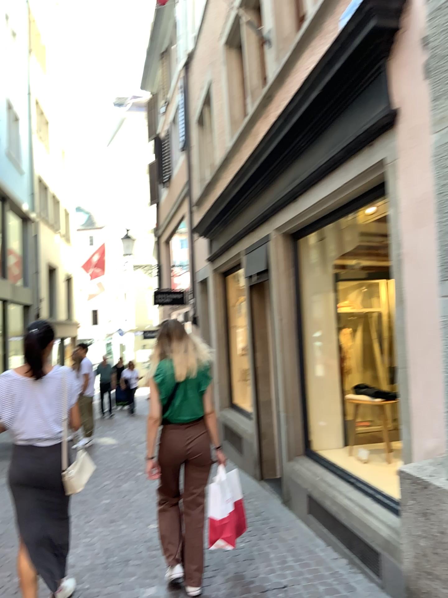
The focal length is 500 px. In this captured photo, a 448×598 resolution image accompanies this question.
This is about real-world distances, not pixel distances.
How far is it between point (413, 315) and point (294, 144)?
1.98m

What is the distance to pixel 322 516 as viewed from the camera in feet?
12.5

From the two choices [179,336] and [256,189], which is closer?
[179,336]

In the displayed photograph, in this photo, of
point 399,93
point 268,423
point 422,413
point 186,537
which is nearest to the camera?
point 422,413

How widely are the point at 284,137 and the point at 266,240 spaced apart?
1.05 m

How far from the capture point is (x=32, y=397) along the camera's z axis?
275cm

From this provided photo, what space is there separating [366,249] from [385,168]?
6.83ft

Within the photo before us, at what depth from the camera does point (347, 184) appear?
319cm

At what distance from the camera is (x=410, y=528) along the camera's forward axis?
2.26 m

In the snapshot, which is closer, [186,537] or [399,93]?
[399,93]

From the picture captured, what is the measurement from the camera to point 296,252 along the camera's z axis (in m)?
4.58

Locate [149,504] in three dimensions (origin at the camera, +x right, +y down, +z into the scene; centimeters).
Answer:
(-72, 197, 475)

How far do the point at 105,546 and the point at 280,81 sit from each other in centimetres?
410

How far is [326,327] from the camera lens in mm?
4574

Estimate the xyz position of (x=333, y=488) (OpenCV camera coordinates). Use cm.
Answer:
(79, 138, 361)

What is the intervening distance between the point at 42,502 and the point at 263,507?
2.23 metres

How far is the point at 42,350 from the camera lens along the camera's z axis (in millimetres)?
2742

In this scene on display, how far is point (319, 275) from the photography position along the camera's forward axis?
4598mm

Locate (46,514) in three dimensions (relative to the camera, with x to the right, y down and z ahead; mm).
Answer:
(-1018, 1235, 2850)

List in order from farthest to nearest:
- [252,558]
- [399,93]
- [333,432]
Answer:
[333,432]
[252,558]
[399,93]

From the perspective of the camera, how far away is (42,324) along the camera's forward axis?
2.79 metres

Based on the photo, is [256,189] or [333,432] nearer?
[333,432]

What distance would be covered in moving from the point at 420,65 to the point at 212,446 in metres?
2.40
